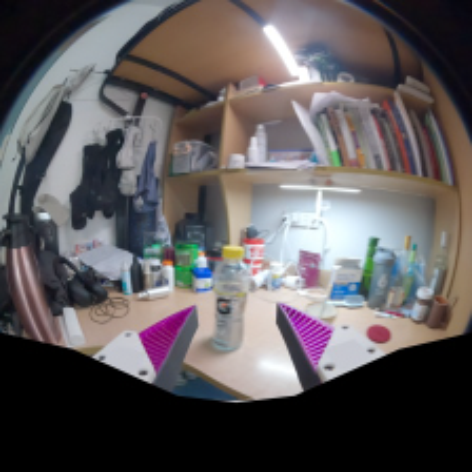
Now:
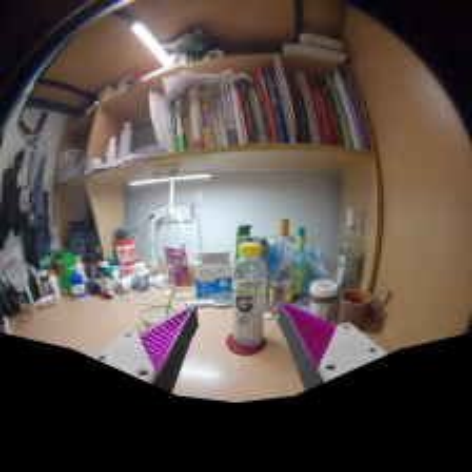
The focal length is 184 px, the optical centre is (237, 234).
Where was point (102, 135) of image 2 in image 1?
[234, 133]
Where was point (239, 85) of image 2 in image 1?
[374, 113]
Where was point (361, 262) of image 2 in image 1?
[445, 274]
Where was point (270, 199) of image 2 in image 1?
[386, 215]
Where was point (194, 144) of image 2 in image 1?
[350, 162]
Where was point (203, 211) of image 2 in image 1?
[331, 220]
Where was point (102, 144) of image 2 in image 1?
[235, 141]
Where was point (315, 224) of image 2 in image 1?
[414, 241]
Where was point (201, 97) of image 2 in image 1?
[348, 119]
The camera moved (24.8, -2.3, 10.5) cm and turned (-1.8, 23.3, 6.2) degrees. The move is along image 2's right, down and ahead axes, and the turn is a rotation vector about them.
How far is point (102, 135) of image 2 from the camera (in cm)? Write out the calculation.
Match in image 1: (234, 133)
Lens distortion: too large to triangulate
Depth by eye ≈ 55.6 cm
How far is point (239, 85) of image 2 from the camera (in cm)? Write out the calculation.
Match in image 1: (374, 113)
Lens distortion: too large to triangulate
Depth by eye ≈ 43.8 cm
